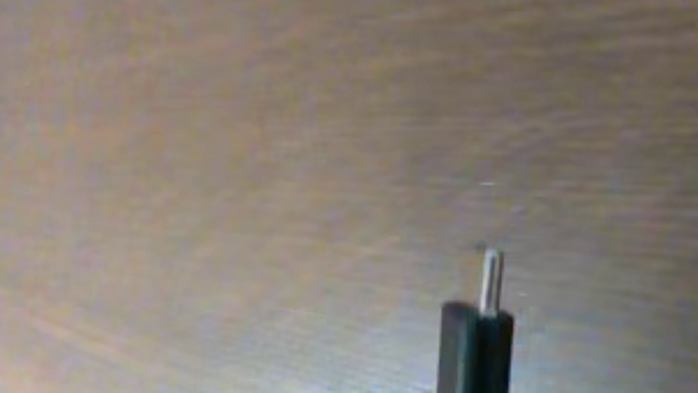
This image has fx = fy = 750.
What is the distance between the camera and pixel column 641, row 354?
[A] 18.2 cm
[B] 9.5 cm
[C] 34.9 cm
[D] 5.0 cm
Answer: [B]
Find the distance between pixel column 188, row 257 and the camera.
[A] 20.1 cm
[B] 38.8 cm
Answer: [A]
Pixel column 188, row 100 or pixel column 474, row 70: which one is farther away from the camera?
[A] pixel column 474, row 70
[B] pixel column 188, row 100
Answer: [B]
Estimate the true distance between pixel column 70, row 42 and pixel column 188, row 257.
[A] 3.7 cm
[B] 10.1 cm
[C] 6.1 cm
Answer: [B]
Give the depth of pixel column 75, row 352 relative to the camera.
[A] 64.2 cm
[B] 98.4 cm
[C] 27.3 cm
[D] 41.9 cm
Answer: [C]
How far away from the viewer does pixel column 313, row 273 sit?
[A] 33.8 cm
[B] 15.7 cm
[C] 72.6 cm
[D] 155.8 cm
Answer: [B]
What is the Euclidean distance between pixel column 474, row 70 and pixel column 641, row 354?
[A] 5.1 cm
[B] 8.0 cm
Answer: [A]
